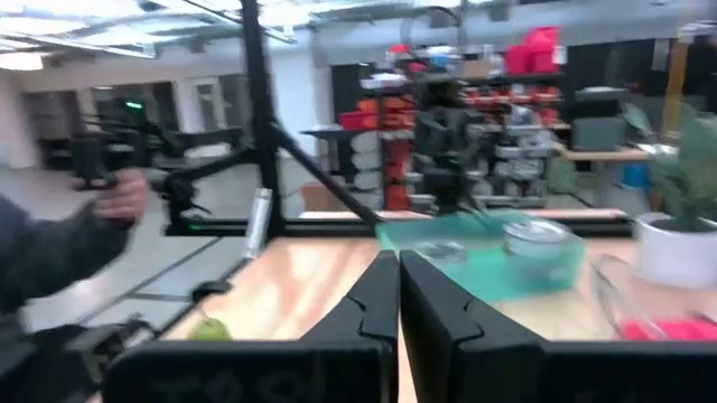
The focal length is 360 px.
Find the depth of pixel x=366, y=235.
74.4 cm

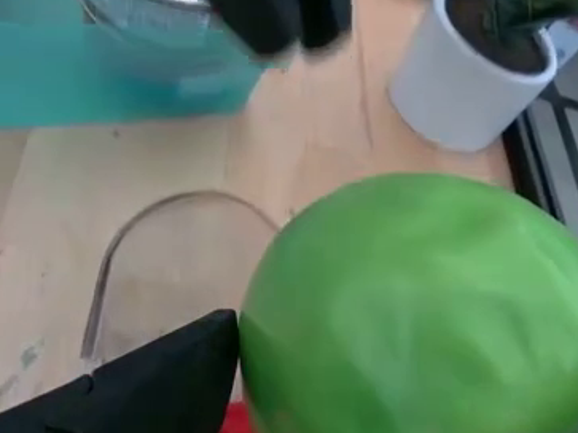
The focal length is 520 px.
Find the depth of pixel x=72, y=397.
7.2 cm

